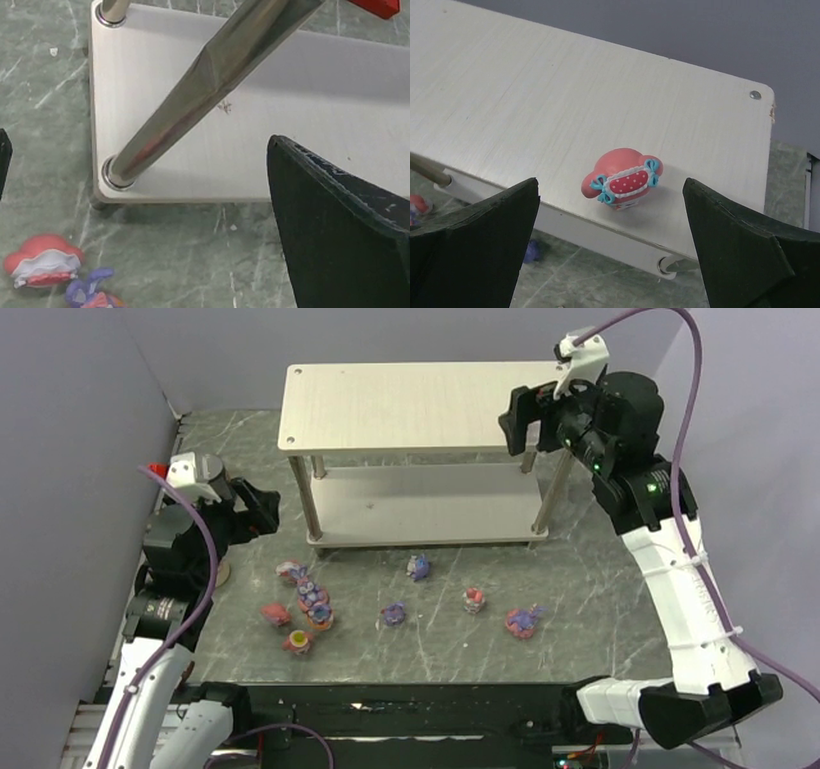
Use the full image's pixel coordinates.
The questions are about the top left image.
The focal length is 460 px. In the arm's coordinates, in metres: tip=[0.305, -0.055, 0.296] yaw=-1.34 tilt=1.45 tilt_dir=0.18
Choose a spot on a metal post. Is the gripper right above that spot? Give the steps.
Metal post: at (214, 61)
Spot straight below the gripper: (31, 268)
Error right in the picture ~ 0.052 m
Error up in the picture ~ 0.069 m
Picture right, in the arm's axes = (cos(yaw), sin(yaw)) = (cos(-1.34), sin(-1.34)) = (0.229, -0.973)
Picture up, in the arm's axes = (-sin(yaw), cos(yaw)) = (0.973, 0.229)
Move = error right * picture right + error up * picture up = 0.052 * (0.229, -0.973) + 0.069 * (0.973, 0.229) = (0.079, -0.035) m
New position = tip + move = (0.305, -0.055) + (0.079, -0.035) = (0.384, -0.090) m
Distance to move = sqrt(0.079**2 + (-0.035)**2) = 0.086 m
Lined up (within 0.02 m)? 0.086 >= 0.02, so no
